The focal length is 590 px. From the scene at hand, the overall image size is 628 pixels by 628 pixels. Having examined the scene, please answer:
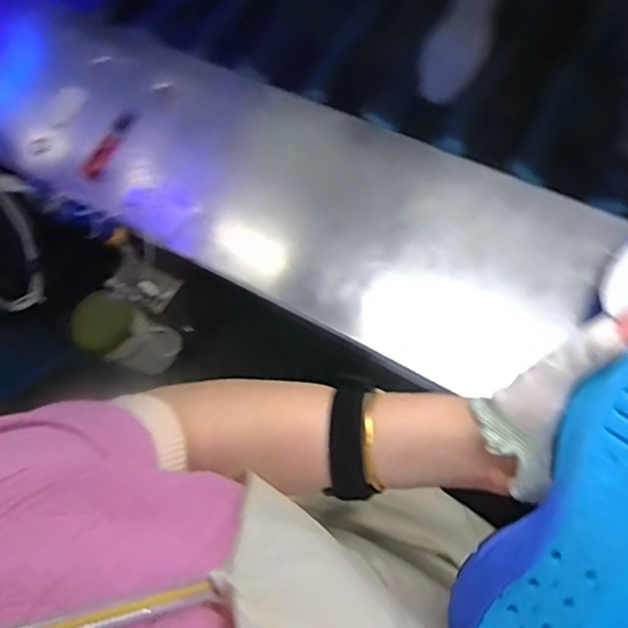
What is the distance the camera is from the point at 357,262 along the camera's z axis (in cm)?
61.4

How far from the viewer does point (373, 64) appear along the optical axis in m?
0.749

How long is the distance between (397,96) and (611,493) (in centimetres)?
53.6

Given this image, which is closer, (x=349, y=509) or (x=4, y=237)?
(x=349, y=509)

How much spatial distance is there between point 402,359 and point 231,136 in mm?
343

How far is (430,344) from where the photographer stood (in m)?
0.581

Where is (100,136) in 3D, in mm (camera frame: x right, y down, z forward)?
(-264, -220, 725)

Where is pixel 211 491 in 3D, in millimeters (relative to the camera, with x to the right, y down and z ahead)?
(-50, 86, 295)

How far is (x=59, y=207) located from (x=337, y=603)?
0.476 metres

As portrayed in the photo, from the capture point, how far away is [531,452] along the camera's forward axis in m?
0.319

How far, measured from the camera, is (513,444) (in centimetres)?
31.9

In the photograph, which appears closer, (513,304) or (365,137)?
(513,304)

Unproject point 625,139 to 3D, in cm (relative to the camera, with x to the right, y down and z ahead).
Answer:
(33.0, -18.5, 61.3)

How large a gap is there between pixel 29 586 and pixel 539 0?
0.740 m

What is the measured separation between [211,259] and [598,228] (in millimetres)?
397

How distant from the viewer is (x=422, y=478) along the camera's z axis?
351 mm

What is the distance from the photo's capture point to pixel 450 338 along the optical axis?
575mm

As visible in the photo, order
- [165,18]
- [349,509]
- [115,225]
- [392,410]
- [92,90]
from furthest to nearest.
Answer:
1. [165,18]
2. [92,90]
3. [115,225]
4. [349,509]
5. [392,410]

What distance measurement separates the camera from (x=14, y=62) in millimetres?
928

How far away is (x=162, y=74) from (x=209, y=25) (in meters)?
0.157

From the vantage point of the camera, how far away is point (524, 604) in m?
0.335

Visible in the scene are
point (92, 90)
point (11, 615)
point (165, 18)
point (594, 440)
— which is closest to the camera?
point (11, 615)

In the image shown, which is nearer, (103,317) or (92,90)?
(103,317)
